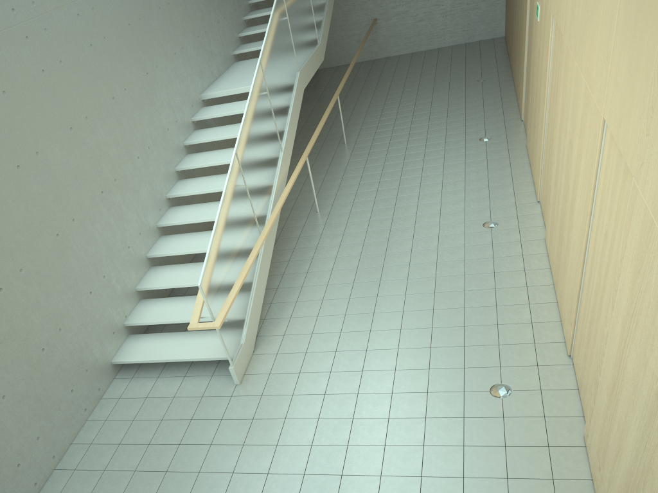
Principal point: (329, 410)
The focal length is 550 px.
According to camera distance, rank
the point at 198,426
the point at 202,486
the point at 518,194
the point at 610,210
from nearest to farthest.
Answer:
the point at 610,210
the point at 202,486
the point at 198,426
the point at 518,194

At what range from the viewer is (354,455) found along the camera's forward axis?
15.1 feet

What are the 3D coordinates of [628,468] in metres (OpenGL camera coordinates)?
(1.67, -0.33, -3.05)

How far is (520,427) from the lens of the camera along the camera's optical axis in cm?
447

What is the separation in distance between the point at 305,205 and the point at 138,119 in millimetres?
2672

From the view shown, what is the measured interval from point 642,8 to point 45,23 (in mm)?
5169

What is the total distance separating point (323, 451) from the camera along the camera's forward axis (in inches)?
185

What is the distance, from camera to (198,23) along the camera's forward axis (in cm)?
808

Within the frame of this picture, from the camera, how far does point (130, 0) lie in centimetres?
646

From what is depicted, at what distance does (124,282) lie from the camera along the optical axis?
6.28 metres

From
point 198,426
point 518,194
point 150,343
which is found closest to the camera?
point 198,426

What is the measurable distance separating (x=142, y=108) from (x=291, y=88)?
6.57 ft

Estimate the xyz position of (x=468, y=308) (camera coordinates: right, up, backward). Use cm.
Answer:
(146, 107, -575)

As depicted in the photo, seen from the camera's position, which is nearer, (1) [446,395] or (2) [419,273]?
(1) [446,395]

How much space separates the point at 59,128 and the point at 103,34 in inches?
60.1

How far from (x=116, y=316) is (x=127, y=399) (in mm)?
1045

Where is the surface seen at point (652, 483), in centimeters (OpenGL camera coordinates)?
(157, -36, -264)

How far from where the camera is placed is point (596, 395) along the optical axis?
382 cm

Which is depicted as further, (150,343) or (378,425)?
(150,343)

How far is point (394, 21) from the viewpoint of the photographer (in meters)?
13.3

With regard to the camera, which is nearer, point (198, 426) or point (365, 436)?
point (365, 436)

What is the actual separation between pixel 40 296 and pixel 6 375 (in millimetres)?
855

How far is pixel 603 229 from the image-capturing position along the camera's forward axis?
369 centimetres
